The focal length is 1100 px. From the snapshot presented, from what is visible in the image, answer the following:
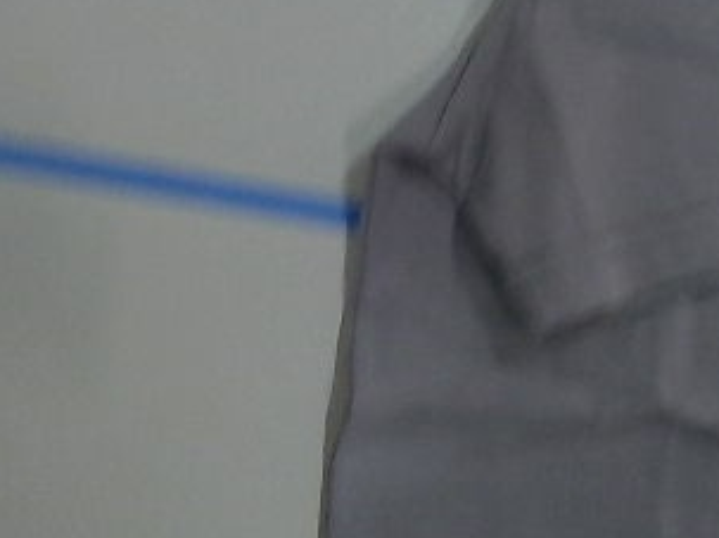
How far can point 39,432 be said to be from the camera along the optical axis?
30.7 cm

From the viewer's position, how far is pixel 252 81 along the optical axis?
34.3 cm

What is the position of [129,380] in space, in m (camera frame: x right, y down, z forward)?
(-0.065, 0.032, 0.315)

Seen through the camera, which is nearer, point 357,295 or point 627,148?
point 357,295

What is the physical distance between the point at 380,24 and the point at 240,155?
0.066m

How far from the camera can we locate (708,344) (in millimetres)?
360

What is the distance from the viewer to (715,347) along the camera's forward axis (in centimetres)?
36.1

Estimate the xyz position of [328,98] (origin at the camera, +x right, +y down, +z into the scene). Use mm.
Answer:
(-10, -54, 348)

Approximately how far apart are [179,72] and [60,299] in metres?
0.078

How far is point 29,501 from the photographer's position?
0.994ft

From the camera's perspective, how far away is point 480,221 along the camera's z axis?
1.140 ft

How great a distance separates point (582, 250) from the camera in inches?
13.94

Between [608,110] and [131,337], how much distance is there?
0.570 feet

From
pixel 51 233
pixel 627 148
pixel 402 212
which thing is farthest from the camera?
pixel 627 148

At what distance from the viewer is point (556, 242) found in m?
0.352

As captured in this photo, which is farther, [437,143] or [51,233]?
[437,143]

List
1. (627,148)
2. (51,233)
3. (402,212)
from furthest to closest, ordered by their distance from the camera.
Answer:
(627,148) > (402,212) > (51,233)

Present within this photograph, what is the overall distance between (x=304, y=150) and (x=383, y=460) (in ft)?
0.321

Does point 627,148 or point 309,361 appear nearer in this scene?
point 309,361

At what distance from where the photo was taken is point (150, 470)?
31.2 cm

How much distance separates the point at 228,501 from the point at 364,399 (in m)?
0.049

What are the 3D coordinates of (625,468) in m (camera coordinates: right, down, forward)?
(0.083, 0.062, 0.345)

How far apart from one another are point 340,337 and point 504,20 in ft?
0.401
